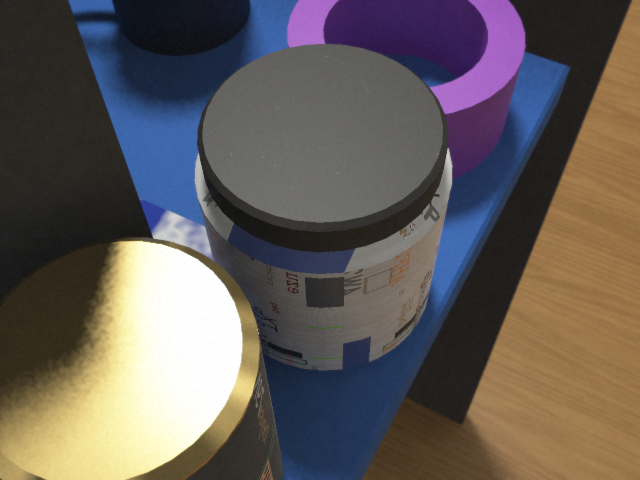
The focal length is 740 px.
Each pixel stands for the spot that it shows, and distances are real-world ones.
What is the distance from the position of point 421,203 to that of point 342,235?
0.093ft

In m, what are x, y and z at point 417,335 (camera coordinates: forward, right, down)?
(0.307, 0.040, 0.040)

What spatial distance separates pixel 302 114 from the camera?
0.244m

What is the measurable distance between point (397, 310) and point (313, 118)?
0.253 ft

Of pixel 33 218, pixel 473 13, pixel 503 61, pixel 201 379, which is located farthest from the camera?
pixel 473 13

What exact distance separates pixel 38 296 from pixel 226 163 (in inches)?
2.78

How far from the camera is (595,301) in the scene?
124.4 cm

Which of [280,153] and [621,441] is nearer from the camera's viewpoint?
[280,153]

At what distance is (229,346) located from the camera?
0.184 meters

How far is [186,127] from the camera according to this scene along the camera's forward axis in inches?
14.79

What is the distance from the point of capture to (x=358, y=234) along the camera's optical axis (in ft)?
0.733

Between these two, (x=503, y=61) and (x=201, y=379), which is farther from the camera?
(x=503, y=61)

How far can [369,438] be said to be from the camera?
284 mm

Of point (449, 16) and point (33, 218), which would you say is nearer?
point (33, 218)

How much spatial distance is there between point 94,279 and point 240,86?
90 mm

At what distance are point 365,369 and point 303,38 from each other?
15.3 centimetres

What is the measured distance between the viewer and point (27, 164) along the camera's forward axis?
0.191 meters

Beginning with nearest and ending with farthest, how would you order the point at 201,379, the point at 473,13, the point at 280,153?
the point at 201,379, the point at 280,153, the point at 473,13

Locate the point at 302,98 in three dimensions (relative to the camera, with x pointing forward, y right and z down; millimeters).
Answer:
(248, -6, -47)

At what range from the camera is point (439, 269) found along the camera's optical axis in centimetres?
32.5

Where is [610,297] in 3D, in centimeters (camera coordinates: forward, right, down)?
(124.8, 48.9, 9.7)

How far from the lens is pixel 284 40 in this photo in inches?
16.20

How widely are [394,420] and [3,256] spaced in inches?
38.68
